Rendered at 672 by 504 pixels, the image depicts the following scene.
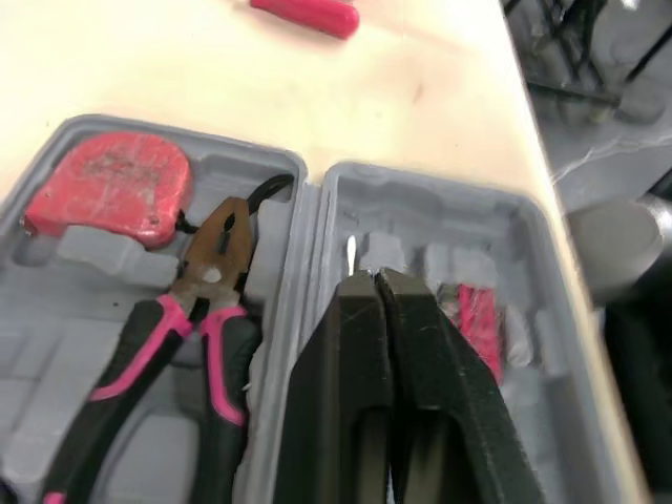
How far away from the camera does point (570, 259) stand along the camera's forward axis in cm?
23.7

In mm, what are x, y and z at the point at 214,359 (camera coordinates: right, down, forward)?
(-45, 39, 150)

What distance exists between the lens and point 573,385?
6.79 inches

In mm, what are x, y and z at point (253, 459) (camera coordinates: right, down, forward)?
(-28, 68, 136)

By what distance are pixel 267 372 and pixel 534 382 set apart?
0.374 ft

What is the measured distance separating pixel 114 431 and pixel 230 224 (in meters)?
0.095

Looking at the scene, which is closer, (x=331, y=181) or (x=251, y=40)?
(x=331, y=181)

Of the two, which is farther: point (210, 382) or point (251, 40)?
point (251, 40)

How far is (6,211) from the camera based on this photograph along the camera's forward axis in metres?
0.167

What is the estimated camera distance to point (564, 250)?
23.8cm

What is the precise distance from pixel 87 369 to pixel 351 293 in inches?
4.64

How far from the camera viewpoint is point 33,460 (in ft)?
0.422

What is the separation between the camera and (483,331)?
0.178 meters

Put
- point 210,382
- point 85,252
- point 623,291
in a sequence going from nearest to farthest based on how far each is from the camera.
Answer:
point 210,382 < point 85,252 < point 623,291

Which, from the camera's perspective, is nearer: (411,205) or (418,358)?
(418,358)

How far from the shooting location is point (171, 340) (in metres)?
0.153

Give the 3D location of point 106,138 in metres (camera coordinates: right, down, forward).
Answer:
(-0.109, -0.054, 0.193)

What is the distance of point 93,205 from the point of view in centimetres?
17.5

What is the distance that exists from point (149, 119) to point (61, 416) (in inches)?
6.37

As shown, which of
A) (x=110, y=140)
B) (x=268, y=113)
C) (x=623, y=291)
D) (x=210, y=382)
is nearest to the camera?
(x=210, y=382)

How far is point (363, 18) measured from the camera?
1.133ft

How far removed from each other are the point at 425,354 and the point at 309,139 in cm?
20.4

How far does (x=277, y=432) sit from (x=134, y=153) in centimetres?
14.0
